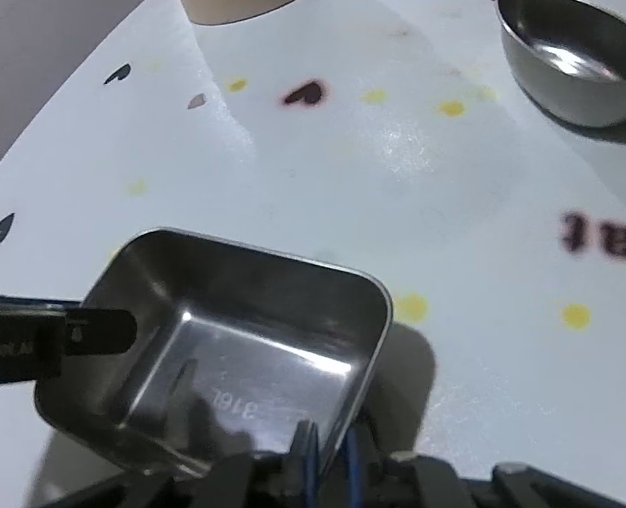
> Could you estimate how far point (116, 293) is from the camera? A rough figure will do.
roughly 20 cm
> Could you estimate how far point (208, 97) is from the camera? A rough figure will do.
roughly 35 cm
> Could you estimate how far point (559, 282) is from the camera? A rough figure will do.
roughly 21 cm
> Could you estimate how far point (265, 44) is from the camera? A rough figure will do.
roughly 37 cm
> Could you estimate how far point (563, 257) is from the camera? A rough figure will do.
roughly 21 cm
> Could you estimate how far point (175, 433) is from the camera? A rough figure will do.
roughly 19 cm
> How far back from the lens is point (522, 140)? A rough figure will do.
roughly 26 cm
